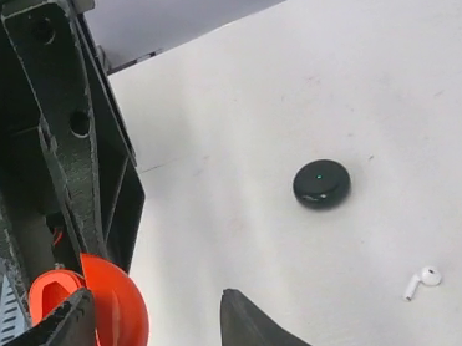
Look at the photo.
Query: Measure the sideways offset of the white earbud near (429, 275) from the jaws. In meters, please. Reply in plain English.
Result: Measured left/right from the fingertips, the white earbud near (429, 275) sits 0.196 meters to the right.
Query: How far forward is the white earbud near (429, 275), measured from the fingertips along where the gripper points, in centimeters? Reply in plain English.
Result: The white earbud near (429, 275) lies ahead of the gripper tips, along the gripper axis, by 12.4 centimeters.
